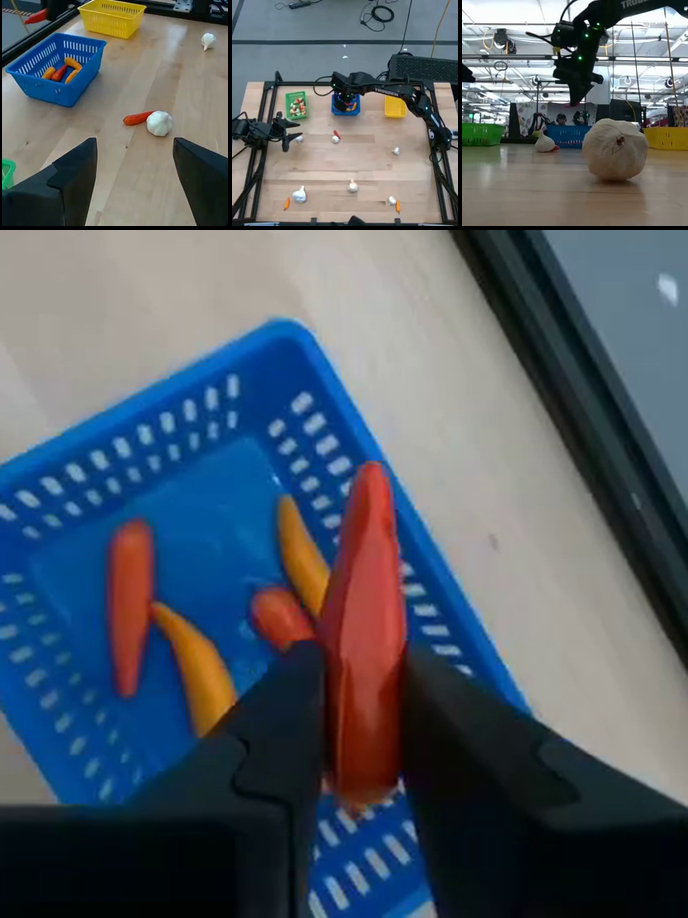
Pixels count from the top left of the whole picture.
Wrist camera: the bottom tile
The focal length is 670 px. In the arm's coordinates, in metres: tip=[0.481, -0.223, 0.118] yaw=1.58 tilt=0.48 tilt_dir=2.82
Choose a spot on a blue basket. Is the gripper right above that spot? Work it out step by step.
Blue basket: pixel (38, 531)
Spot straight below the gripper: (366, 666)
Offset right in the image: about -0.074 m
Offset up in the image: about 0.033 m
Image right, in the arm's axes = (cos(yaw), sin(yaw)) = (cos(1.58), sin(1.58)) = (-0.009, 1.000)
Image up, in the arm's axes = (-sin(yaw), cos(yaw)) = (-1.000, -0.009)
Move = offset right * image right + offset up * image up = -0.074 * (-0.009, 1.000) + 0.033 * (-1.000, -0.009) = (-0.032, -0.074) m
New position = tip + move = (0.481, -0.223) + (-0.032, -0.074) = (0.449, -0.297) m
Distance to move = sqrt((-0.032)^2 + (-0.074)^2) = 0.081 m
Lined up (within 0.02 m)? 0.081 >= 0.02, so no
